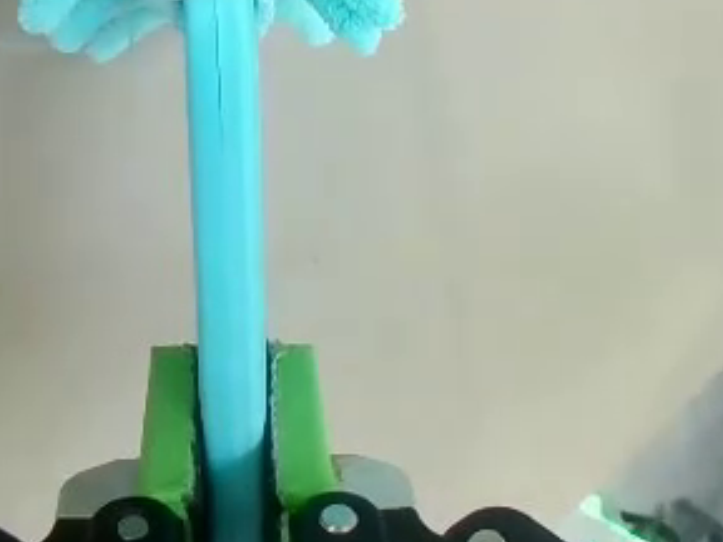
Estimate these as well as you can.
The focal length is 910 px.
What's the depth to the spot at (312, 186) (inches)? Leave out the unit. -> 10.4
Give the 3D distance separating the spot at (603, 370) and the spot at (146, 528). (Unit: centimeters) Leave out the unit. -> 29.8
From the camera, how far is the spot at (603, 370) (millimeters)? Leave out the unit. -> 374
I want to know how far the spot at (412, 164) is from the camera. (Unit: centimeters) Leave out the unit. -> 28.5
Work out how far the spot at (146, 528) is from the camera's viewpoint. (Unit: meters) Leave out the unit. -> 0.105
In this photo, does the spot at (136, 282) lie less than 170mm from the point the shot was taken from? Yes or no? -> no
